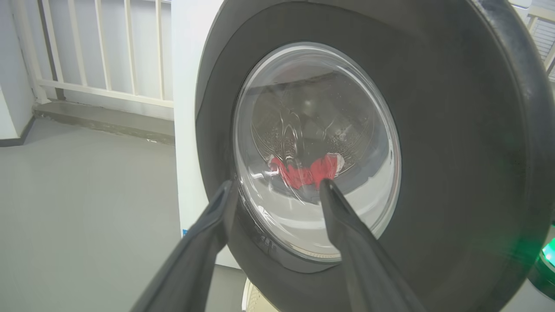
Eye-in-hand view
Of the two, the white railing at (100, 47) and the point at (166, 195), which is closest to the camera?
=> point at (166, 195)
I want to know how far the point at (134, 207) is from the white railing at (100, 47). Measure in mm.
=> 936
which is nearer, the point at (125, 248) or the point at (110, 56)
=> point at (125, 248)
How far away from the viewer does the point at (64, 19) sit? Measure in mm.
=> 1053
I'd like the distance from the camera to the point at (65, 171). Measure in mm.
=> 930
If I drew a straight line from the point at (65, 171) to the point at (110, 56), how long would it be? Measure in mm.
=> 646
